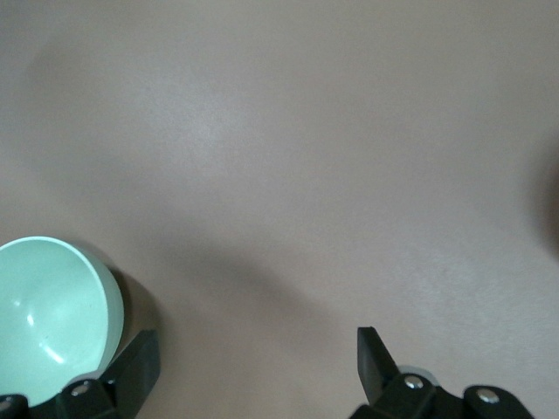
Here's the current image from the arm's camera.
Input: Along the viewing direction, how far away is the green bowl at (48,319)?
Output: 30.1 cm.
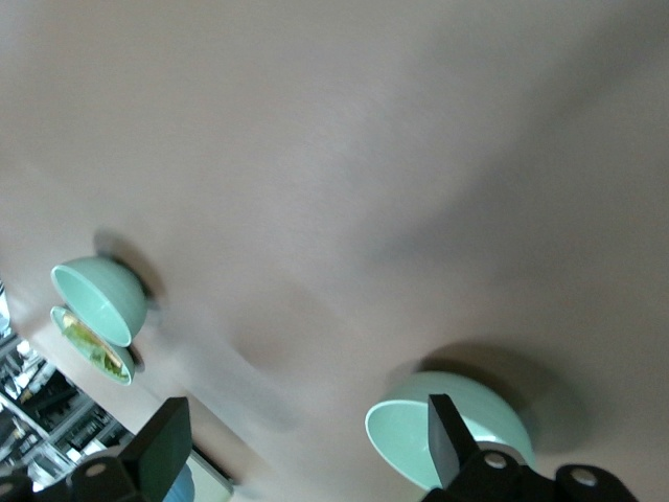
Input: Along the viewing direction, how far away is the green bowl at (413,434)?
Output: 37.2 cm.
